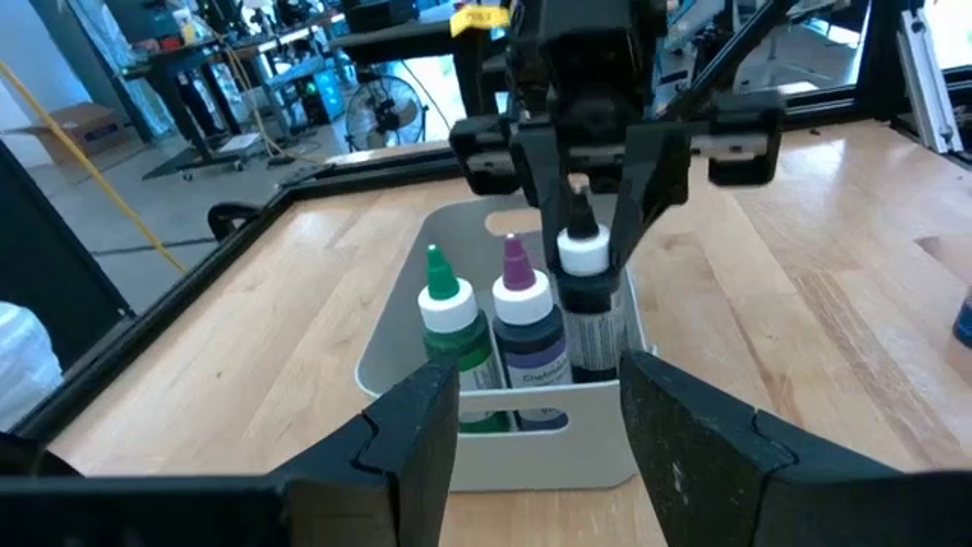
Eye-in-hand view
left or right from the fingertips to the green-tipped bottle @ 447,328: left
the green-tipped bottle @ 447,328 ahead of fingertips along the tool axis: 108 mm
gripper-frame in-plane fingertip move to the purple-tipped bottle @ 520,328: right by 3 mm, down by 44 mm
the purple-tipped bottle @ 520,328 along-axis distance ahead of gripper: 110 mm
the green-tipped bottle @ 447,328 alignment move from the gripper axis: left by 30 mm, down by 43 mm
